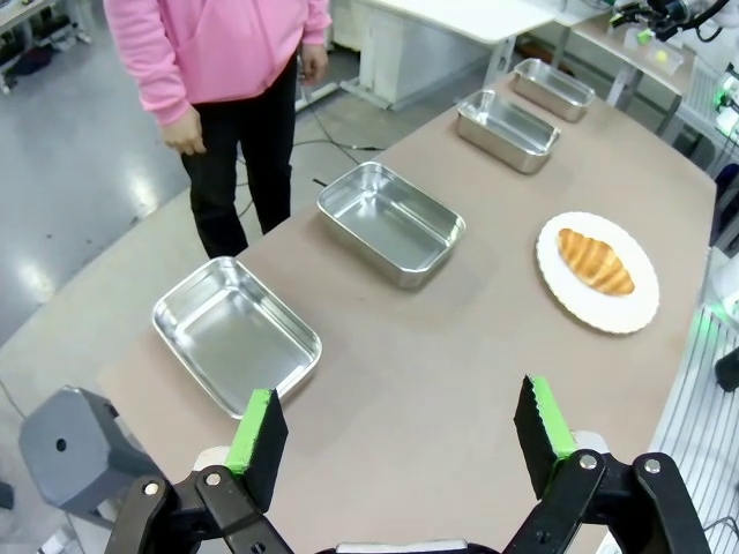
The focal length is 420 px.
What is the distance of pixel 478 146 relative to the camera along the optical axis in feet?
2.364

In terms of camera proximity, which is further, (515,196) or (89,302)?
(89,302)

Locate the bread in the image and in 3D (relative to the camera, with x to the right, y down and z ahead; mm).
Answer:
[596, 260], at (332, -34, 551)

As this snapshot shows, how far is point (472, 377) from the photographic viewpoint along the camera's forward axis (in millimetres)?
488

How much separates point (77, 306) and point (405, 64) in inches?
78.61

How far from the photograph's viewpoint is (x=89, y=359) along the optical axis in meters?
1.360

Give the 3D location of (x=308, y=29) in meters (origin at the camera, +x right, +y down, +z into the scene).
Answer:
(-0.138, -0.582, 0.832)

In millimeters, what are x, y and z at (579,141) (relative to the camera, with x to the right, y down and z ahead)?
(447, -302, 781)

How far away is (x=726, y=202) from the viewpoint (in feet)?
5.427

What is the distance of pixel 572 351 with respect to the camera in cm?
51.6

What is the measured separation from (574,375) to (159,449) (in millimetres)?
519

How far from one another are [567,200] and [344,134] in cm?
163.2

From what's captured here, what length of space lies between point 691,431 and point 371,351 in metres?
0.668

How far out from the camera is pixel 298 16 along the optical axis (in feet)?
2.450

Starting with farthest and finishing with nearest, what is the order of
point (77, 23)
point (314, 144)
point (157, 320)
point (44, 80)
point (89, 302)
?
1. point (77, 23)
2. point (44, 80)
3. point (314, 144)
4. point (89, 302)
5. point (157, 320)

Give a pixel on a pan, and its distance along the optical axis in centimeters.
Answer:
(237,332), 49.3 centimeters

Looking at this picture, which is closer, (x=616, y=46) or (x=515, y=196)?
(x=515, y=196)

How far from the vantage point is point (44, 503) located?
0.991 metres

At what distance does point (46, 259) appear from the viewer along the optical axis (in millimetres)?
1576
